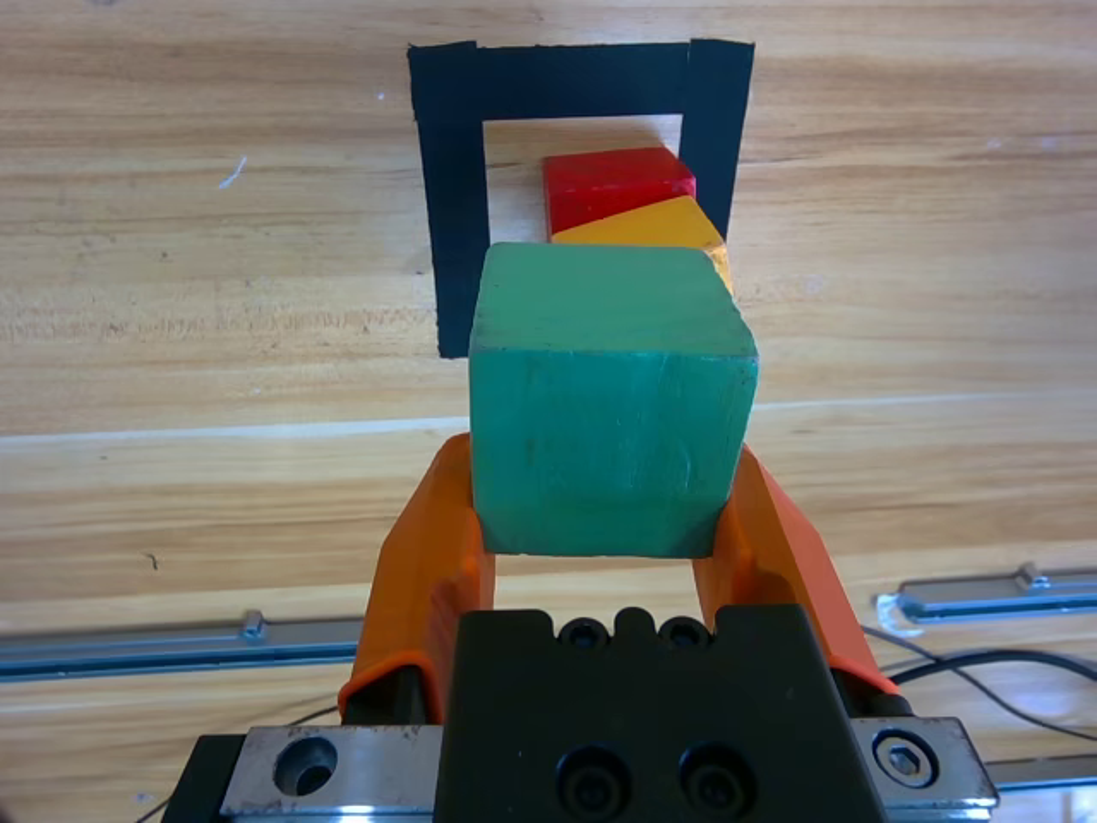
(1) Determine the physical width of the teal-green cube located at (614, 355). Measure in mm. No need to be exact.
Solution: 42 mm wide.
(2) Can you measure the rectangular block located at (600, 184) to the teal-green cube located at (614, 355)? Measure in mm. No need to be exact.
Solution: It comes to 102 mm.
